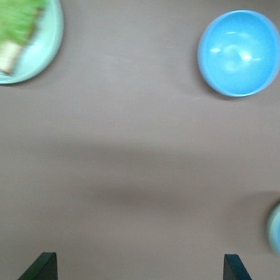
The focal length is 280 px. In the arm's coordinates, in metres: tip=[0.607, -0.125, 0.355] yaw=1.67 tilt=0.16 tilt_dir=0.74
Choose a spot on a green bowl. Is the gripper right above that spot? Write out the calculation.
Green bowl: pixel (273, 227)
Going straight down, the gripper lands at: (134, 146)
Error right in the picture ≈ 0.255 m
Error up in the picture ≈ -0.157 m
Picture right, in the arm's axes = (cos(yaw), sin(yaw)) = (cos(1.67), sin(1.67)) = (-0.099, 0.995)
Picture up, in the arm's axes = (-sin(yaw), cos(yaw)) = (-0.995, -0.099)
Move = error right × picture right + error up × picture up = 0.255 × (-0.099, 0.995) + (-0.157) × (-0.995, -0.099) = (0.131, 0.269) m
Goal = tip + move = (0.607, -0.125) + (0.131, 0.269) = (0.738, 0.144) m
Distance to move = √(0.131² + 0.269²) = 0.299 m
Lined up (within 0.02 m)? 0.299 ≥ 0.02, so no
